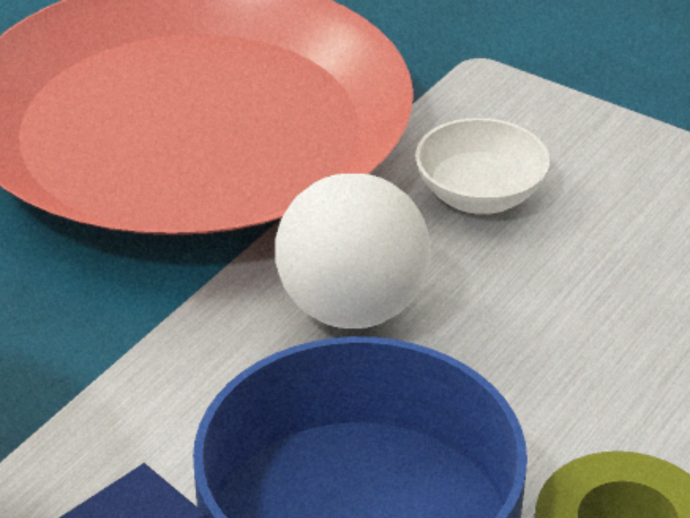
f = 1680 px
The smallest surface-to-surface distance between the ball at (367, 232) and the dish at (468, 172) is 1.5 in.
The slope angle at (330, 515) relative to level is 0 degrees.
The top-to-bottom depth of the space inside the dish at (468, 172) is 0.5 in.
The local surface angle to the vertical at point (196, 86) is 90 degrees.
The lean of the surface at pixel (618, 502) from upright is 0 degrees.
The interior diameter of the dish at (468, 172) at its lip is 2.0 in.
